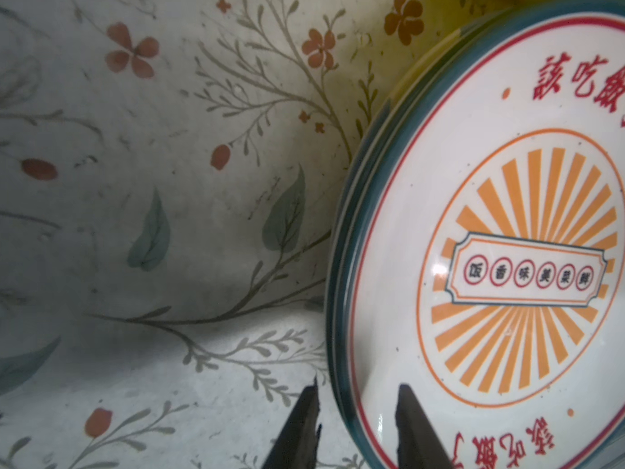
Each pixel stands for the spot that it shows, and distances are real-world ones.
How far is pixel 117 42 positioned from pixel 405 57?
96 millimetres

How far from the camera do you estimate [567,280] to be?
0.437ft

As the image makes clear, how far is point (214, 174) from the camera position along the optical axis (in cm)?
11.1

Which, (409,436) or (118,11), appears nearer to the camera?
(409,436)

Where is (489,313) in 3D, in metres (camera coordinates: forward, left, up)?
(0.127, -0.080, -0.033)

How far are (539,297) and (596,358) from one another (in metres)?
0.059

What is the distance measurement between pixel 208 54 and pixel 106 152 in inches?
1.68

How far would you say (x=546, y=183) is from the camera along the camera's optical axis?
0.117 m

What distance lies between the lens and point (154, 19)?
0.098m

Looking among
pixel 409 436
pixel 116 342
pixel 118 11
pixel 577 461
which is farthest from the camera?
pixel 577 461

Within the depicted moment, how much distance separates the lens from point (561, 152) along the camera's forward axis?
114mm

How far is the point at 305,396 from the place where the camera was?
0.089 m

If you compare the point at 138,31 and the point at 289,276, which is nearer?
the point at 138,31

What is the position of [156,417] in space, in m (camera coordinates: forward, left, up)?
(0.128, 0.059, -0.066)

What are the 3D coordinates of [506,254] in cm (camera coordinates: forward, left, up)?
(12.2, -8.5, -0.8)

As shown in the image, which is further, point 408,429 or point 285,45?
point 285,45

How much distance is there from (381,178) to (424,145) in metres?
0.019

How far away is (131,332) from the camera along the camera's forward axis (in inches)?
4.66

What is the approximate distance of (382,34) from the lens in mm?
111

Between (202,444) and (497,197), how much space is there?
0.154m

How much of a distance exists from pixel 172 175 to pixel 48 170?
0.032 m

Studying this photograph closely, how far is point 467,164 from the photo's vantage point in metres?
0.105

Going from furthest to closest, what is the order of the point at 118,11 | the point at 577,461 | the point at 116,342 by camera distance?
the point at 577,461 → the point at 116,342 → the point at 118,11
